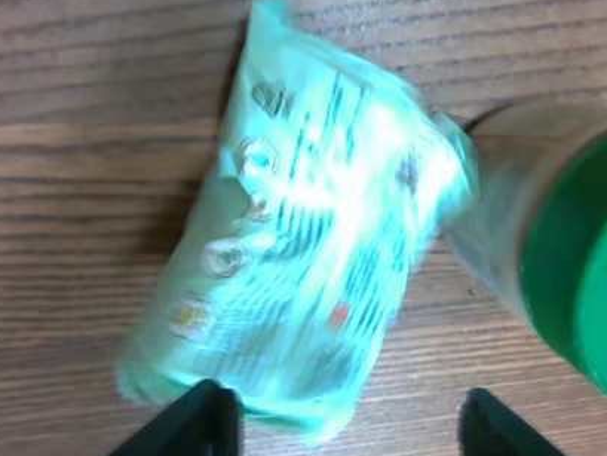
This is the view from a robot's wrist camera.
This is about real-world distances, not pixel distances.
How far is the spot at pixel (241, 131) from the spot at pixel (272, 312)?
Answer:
Best guess: 2.0 inches.
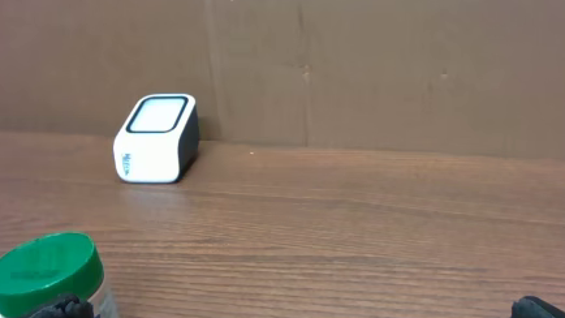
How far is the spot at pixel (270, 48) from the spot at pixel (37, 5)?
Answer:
Best guess: 16.3 inches.
